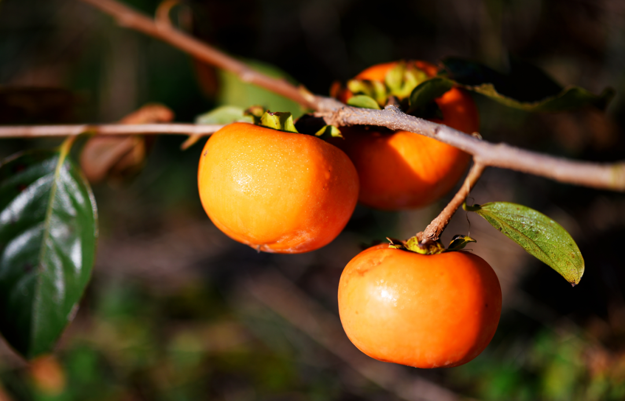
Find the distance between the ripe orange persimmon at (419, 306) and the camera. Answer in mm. 172 millimetres
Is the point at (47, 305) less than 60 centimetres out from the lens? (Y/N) Y
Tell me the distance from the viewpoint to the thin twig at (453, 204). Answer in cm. 18.7 centimetres
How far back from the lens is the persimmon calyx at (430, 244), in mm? 192 millimetres
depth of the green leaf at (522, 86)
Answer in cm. 24.1 centimetres
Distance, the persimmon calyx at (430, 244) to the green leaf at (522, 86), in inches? 4.5 inches
